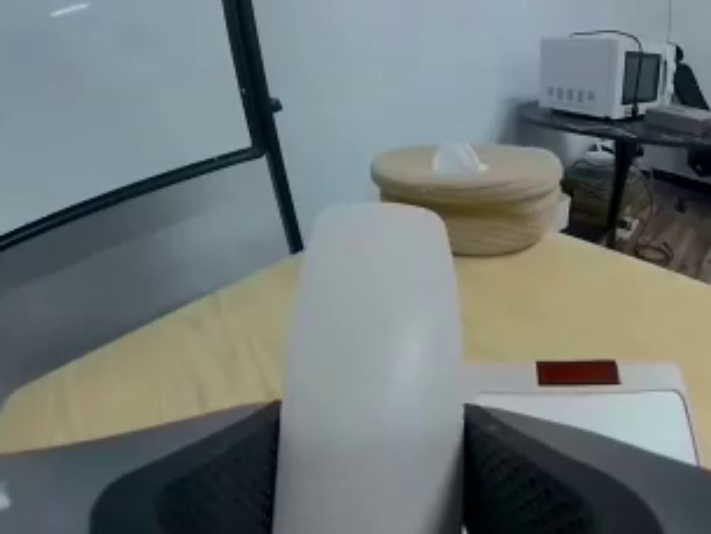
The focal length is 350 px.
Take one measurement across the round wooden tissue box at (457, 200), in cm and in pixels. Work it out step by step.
Actual span ≈ 18.3 cm
Opposite edges: (383, 200), (558, 200)
Span in pixels = 558 − 383 = 175 px
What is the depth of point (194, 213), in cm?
74.6
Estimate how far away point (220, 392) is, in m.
0.246
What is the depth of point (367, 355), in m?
0.086
